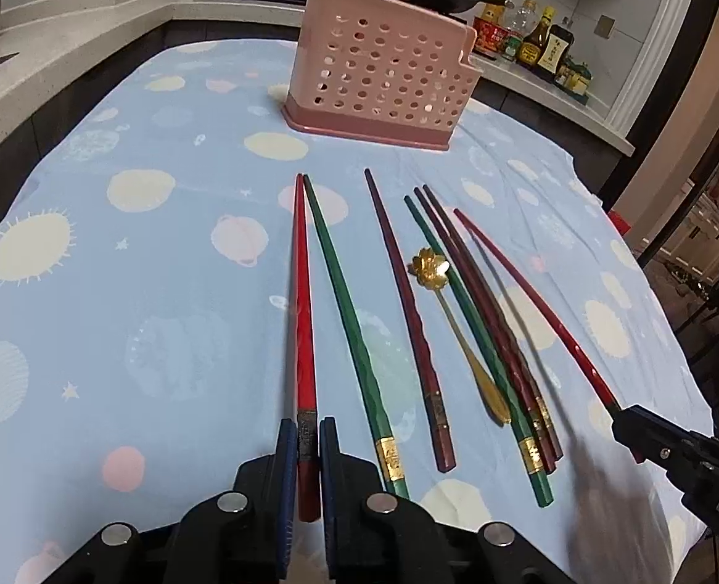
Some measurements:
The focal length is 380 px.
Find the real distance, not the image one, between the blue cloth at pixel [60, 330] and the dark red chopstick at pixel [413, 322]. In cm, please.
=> 19
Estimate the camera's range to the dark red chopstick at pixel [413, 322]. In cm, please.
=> 21
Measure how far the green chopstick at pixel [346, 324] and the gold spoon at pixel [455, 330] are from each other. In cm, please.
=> 7
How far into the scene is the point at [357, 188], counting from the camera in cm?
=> 29
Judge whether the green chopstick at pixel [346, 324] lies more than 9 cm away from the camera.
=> yes
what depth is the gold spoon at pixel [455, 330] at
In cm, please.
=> 22
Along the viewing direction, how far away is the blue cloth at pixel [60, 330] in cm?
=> 14
